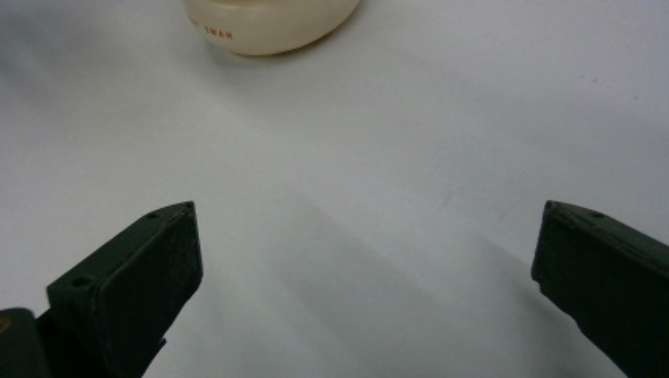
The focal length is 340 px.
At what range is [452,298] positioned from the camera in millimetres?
108

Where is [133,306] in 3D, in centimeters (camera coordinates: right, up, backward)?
(-3.7, -2.2, -6.2)

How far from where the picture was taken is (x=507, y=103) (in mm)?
142

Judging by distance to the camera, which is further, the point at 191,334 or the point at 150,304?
the point at 191,334

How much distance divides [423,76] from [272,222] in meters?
0.10

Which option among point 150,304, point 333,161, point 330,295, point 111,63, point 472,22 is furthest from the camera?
point 111,63

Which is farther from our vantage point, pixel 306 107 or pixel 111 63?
pixel 111 63

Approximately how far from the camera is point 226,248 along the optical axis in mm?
132

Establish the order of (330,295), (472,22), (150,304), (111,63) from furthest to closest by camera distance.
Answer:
(111,63)
(472,22)
(330,295)
(150,304)

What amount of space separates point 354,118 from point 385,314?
8.4cm

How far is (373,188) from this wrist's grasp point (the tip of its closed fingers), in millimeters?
23

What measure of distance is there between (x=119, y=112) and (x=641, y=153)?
9.33 inches

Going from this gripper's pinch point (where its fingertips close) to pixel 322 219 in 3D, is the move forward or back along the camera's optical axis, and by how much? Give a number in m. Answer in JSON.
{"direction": "forward", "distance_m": 0.018}

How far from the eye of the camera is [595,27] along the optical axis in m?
0.15

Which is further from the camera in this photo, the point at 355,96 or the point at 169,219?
the point at 355,96

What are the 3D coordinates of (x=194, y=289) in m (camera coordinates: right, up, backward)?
(-0.035, -0.025, -0.085)

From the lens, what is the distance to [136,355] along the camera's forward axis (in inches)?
2.48

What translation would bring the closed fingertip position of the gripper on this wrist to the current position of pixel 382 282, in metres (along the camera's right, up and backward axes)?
(0.007, -0.025, -0.002)

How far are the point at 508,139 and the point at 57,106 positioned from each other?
24.1 cm

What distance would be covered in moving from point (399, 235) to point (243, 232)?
0.06 m

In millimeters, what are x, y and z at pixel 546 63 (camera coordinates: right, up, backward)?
(93, 55, -149)

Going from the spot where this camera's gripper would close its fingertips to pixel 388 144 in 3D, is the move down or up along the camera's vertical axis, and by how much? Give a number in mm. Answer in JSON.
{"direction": "up", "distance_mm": 25}

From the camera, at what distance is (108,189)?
0.519 feet

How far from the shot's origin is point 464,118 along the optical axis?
14.2cm

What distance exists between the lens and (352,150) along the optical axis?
5.68 inches

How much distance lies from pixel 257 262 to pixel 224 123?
0.07 meters

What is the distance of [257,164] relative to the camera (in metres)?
0.15
